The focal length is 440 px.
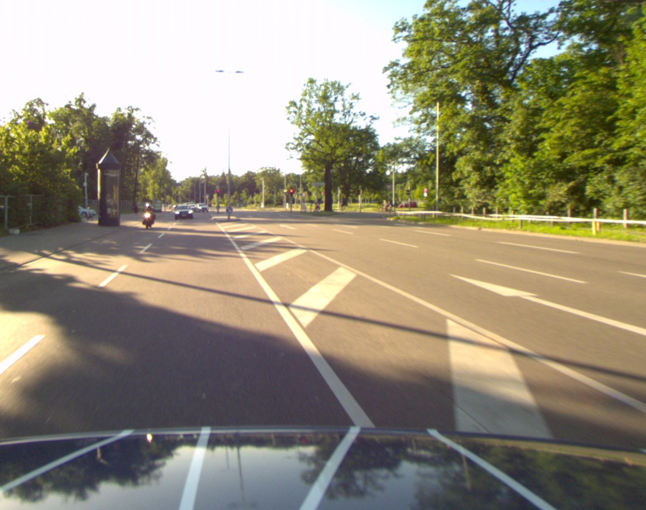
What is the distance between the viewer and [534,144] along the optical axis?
120 feet

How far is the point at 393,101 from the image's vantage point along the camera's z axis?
47400 millimetres

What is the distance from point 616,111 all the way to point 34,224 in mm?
33903

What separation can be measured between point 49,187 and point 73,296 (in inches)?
927

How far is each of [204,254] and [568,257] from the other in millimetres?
9833

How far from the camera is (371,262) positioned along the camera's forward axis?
12127 mm

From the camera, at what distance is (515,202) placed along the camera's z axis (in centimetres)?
3104

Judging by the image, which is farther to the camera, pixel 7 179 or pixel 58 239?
pixel 7 179

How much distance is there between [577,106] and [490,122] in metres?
10.1

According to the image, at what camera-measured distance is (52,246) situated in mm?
15812

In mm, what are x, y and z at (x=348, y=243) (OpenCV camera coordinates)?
(693, -429, 16546)

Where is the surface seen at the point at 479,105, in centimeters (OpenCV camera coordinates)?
(1293, -1322, 4240)

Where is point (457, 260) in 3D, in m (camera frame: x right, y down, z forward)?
(3.16, 0.08, 12.54)

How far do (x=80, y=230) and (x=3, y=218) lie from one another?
15.1 ft

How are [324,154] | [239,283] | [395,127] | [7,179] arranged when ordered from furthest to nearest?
[324,154] → [395,127] → [7,179] → [239,283]

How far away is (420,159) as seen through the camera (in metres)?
47.0

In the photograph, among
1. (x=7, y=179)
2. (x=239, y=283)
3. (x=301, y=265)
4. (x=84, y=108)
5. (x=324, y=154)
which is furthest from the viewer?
(x=84, y=108)

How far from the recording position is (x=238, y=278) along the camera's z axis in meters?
9.55

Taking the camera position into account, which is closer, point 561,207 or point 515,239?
point 515,239

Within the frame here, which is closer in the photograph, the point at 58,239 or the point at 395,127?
the point at 58,239

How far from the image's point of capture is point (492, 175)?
38201mm

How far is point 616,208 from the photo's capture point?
25.7m

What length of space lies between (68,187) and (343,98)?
133 ft
